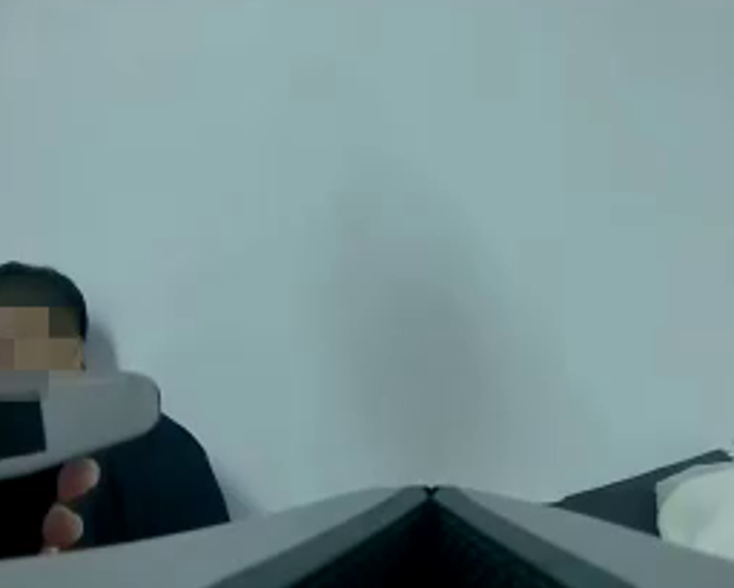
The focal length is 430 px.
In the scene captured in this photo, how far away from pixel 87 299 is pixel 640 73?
1.176 meters

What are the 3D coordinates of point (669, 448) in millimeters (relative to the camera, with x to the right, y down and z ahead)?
(564, 303, 672)

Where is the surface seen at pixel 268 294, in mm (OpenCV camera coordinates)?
(-172, 0, 751)

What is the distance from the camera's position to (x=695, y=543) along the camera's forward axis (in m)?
0.504

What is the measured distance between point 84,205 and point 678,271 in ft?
3.782

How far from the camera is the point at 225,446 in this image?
2.471 feet

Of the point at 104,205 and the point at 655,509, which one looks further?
the point at 104,205

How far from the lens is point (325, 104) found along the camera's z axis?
0.750 meters

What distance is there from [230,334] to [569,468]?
2.130 ft

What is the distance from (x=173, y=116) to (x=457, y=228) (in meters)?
0.578

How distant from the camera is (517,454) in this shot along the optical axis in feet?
2.312

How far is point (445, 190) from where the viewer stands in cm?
72.8

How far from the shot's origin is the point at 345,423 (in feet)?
2.415

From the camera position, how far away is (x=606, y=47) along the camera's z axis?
2.310 ft

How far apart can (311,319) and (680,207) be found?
0.727 m

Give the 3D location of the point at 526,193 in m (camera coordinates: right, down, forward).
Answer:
(0.279, -0.179, 0.715)

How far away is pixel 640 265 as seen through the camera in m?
0.691

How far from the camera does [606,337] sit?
2.279 ft

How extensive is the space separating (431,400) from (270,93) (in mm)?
627
